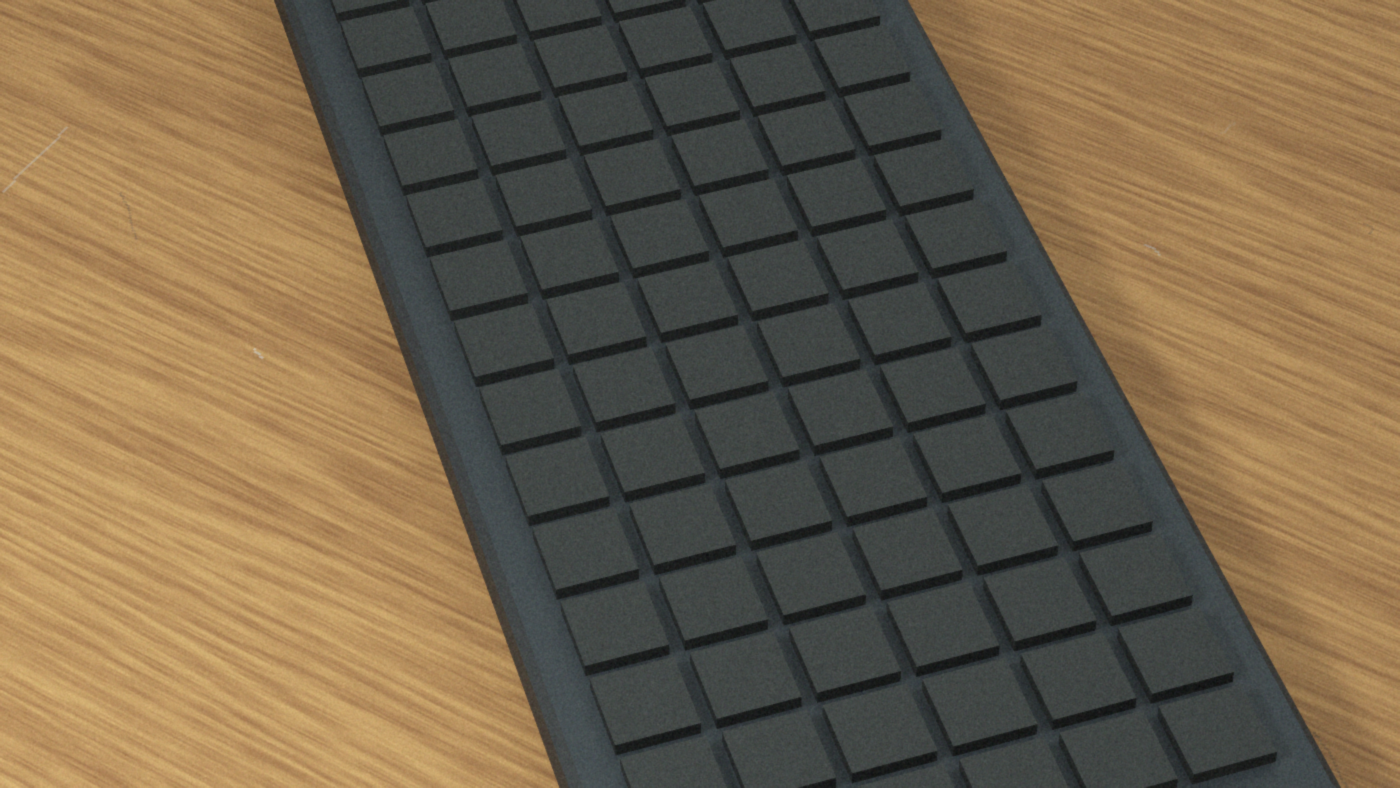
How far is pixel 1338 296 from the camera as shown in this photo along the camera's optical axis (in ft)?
2.400

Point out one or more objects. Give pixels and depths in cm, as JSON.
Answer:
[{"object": "keyboard", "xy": [776, 407], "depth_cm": 68.9}]

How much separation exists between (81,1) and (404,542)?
181 mm

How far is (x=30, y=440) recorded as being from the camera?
0.709m

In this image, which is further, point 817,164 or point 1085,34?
point 1085,34

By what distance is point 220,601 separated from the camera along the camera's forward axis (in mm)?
680

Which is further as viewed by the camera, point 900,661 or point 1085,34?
point 1085,34

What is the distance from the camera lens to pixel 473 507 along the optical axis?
678 millimetres

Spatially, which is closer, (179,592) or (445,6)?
(179,592)

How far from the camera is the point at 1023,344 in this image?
2.296 feet

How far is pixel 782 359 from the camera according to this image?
0.698 m

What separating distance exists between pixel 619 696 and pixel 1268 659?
4.68 inches

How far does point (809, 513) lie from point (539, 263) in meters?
0.086

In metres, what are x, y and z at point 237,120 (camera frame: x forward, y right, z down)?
(0.772, -0.100, -0.059)

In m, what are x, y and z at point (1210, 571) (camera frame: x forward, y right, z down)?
(0.663, 0.095, 0.033)

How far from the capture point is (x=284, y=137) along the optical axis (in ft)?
2.521

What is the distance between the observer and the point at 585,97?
75.1 centimetres

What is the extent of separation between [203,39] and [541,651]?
0.204 m
